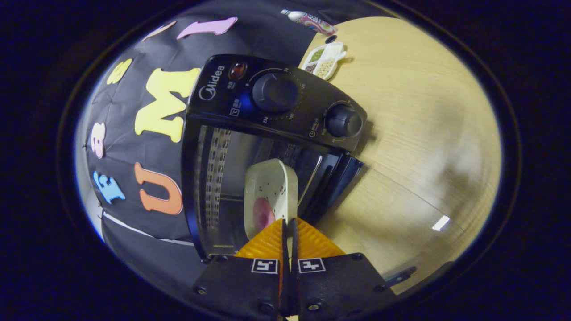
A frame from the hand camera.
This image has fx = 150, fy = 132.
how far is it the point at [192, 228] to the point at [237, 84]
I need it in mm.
181 millimetres
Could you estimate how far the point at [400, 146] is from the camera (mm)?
124 millimetres
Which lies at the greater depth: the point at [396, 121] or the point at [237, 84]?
The point at [396, 121]
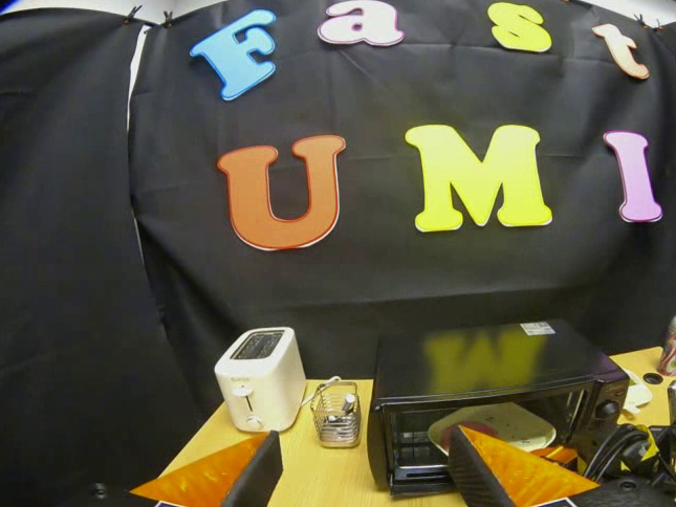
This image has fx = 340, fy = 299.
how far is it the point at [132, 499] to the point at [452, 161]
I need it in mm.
782 millimetres
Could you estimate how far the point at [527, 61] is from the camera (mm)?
655 millimetres
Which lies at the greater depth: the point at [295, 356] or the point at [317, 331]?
The point at [317, 331]
